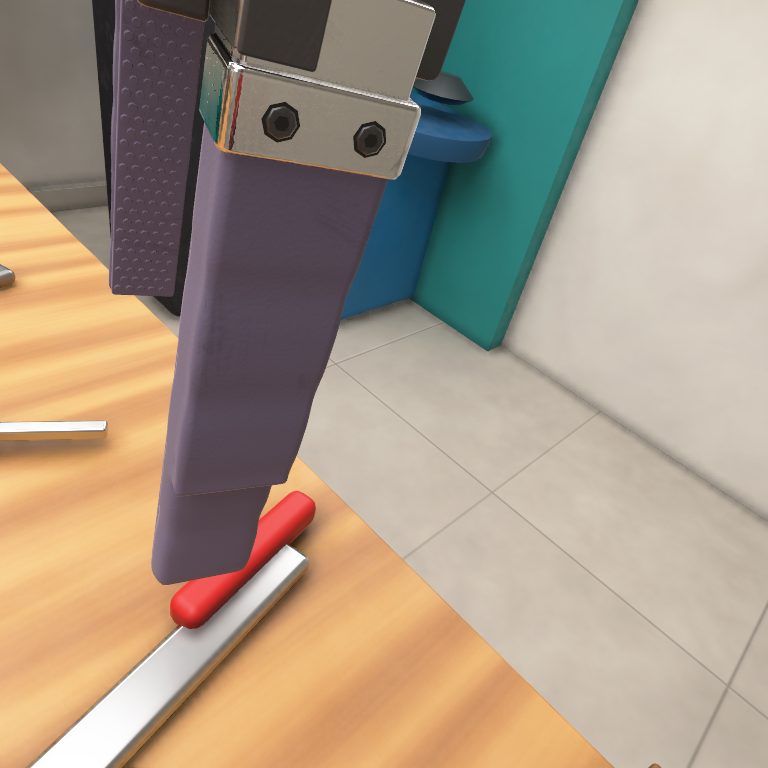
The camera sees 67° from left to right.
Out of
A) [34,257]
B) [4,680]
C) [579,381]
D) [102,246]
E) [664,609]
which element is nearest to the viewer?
[4,680]

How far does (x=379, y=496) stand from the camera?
1353 millimetres

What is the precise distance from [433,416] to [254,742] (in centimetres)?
140.8

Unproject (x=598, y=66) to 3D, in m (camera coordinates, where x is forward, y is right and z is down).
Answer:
(1.442, 0.531, -0.786)

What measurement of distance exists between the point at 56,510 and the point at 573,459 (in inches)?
58.59

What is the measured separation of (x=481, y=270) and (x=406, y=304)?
334 mm

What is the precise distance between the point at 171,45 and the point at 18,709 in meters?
0.25

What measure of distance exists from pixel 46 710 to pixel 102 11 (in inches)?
67.47

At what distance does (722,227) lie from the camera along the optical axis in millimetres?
1430

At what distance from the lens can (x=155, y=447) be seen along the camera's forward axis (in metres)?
0.34

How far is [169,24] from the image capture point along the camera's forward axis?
0.593 feet

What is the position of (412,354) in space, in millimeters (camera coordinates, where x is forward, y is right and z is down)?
(1851, 91, -94)

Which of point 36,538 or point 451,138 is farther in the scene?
point 451,138

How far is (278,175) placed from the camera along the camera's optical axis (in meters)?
0.08

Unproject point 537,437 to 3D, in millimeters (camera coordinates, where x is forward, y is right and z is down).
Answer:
(1651, 435, 152)

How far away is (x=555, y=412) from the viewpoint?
1765 millimetres

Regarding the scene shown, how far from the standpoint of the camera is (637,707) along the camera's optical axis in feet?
3.54

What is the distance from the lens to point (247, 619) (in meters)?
0.26

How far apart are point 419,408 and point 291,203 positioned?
1564mm

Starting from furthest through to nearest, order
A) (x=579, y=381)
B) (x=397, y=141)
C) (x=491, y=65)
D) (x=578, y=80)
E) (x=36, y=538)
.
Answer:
(x=579, y=381), (x=491, y=65), (x=578, y=80), (x=36, y=538), (x=397, y=141)

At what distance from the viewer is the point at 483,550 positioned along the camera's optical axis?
50.87 inches

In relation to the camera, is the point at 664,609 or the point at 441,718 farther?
the point at 664,609

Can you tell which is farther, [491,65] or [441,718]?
[491,65]
